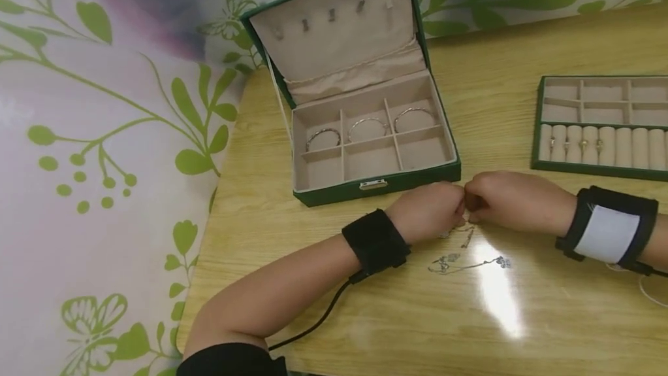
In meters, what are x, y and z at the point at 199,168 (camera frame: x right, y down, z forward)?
(-0.217, -0.035, 0.531)

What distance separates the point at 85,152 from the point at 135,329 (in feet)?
0.818

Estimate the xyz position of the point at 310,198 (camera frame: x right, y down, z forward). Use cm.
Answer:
(-3.6, 1.7, 49.8)

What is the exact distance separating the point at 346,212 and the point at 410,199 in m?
0.139

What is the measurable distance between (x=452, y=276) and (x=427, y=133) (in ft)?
0.731

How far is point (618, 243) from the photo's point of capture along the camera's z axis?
0.905ft

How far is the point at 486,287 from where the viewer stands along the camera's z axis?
0.390m

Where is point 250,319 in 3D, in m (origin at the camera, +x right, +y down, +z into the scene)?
(-0.079, 0.137, 0.315)

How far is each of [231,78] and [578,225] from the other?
1.983 ft

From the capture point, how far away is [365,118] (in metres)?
0.543

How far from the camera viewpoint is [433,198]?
0.366 m

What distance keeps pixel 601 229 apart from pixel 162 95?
55.3cm

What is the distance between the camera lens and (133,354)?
419mm

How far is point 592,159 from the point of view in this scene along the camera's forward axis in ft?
1.295

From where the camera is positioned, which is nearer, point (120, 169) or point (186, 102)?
point (120, 169)

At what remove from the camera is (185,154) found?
0.495 m

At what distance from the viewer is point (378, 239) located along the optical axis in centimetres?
33.1

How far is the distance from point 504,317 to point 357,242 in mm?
196

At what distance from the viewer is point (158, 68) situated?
48.0 cm
